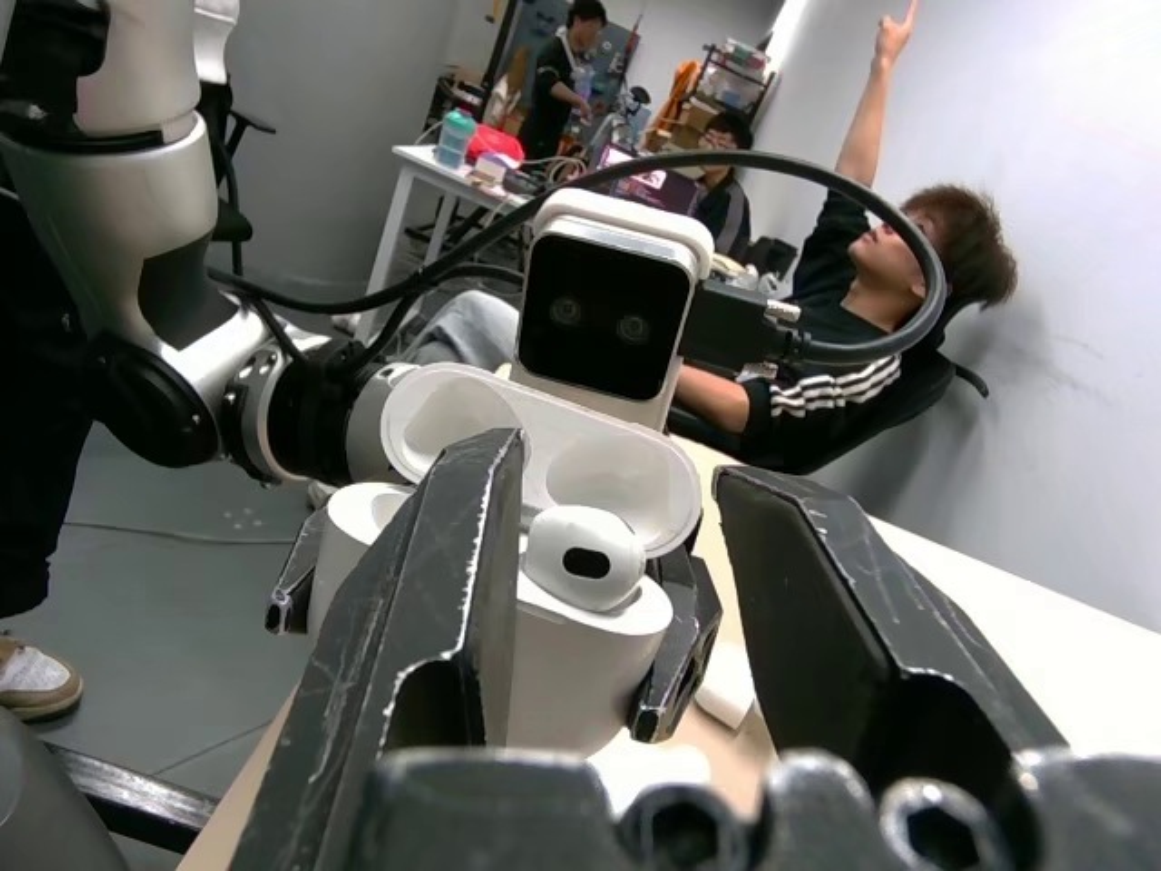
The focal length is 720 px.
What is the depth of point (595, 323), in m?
0.17
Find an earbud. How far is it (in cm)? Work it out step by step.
Pixel: (581, 557)
Edges: (530, 528), (638, 582)
Span in pixels = √((638 - 530)² + (582 - 528)²) = 121 px
Actual span ≈ 2.0 cm
Distance = focal length · actual span / span in pixels = 720 · 2.0 / 121 = 11.9 cm
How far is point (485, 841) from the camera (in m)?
0.04
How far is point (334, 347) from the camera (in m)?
0.30
